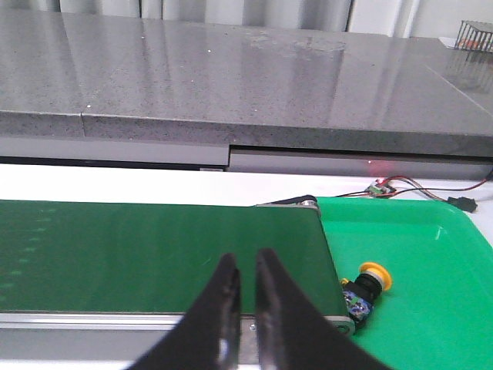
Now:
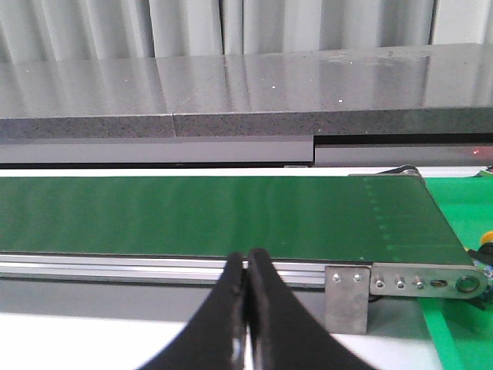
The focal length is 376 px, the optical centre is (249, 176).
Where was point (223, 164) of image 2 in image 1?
[138, 164]
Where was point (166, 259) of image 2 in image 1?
[74, 312]
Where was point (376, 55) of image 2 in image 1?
[295, 42]
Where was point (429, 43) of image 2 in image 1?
[346, 27]
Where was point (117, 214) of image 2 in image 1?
[20, 252]
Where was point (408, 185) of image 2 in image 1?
[305, 219]
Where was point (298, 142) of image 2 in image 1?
[214, 148]
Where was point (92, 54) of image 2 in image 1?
out of view
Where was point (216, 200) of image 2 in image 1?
[127, 234]
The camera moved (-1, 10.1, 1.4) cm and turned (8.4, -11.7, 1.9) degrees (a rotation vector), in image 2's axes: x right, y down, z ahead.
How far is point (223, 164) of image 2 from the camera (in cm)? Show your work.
Same point in image 1: (138, 164)
Lens distortion: small
With the camera's turn undone = (138, 164) rotated by (-8.4, 11.7, -1.9) degrees = (218, 221)
Parallax in y = 221 - 164 = 57 px
Pixels from centre = 221 - 176 = 45 px
Depth = (focal length * move down - pixels from centre * move ahead) / parallax = (376 * 10.1 - 45 * 1.4) / 57 = (3797.6 - 63) / 57 = 3734.6 / 57 = 65.5 cm
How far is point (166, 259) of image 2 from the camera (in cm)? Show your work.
Same point in image 1: (74, 312)
Lens distortion: small
With the camera's turn undone = (74, 312) rotated by (-8.4, 11.7, -1.9) degrees = (158, 371)
Parallax in y = 371 - 259 = 112 px
Pixels from centre = 371 - 176 = 195 px
Depth = (focal length * move down - pixels from centre * move ahead) / parallax = (376 * 10.1 - 195 * 1.4) / 112 = (3797.6 - 273) / 112 = 3524.6 / 112 = 31.5 cm
